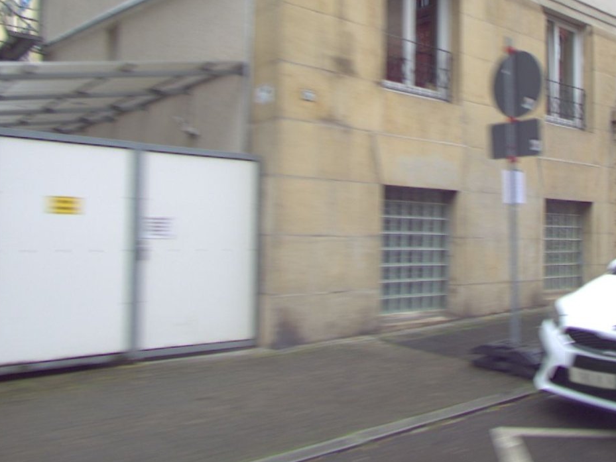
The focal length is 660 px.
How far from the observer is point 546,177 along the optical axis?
9.85 metres

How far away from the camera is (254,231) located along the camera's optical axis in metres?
7.25

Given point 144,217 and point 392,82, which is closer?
point 144,217

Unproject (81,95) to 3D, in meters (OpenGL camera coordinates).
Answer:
(-2.77, 1.62, -8.37)

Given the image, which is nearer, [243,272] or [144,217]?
[144,217]

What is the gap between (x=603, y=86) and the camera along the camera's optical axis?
10810 mm

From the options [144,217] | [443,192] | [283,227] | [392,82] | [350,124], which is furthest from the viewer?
[443,192]

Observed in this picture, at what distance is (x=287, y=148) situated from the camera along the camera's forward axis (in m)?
7.14

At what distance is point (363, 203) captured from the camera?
7782mm

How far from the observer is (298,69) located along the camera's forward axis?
721cm

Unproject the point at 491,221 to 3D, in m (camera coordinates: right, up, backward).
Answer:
(2.62, 0.12, -9.15)

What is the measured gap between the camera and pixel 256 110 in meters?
7.45

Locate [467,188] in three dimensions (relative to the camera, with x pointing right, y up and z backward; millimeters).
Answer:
(2191, 554, -8819)

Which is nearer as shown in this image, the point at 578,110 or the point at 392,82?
the point at 392,82

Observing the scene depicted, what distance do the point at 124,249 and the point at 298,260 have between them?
1807mm

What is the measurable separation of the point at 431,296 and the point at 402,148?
6.86 feet

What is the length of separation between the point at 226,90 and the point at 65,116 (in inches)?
173

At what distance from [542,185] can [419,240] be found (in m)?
2.51

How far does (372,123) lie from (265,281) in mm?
2220

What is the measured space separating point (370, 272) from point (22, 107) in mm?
5554

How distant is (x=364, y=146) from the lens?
7782 mm

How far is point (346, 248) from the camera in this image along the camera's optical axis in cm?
762

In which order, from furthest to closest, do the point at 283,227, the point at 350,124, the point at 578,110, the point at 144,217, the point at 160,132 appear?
the point at 578,110
the point at 160,132
the point at 350,124
the point at 283,227
the point at 144,217
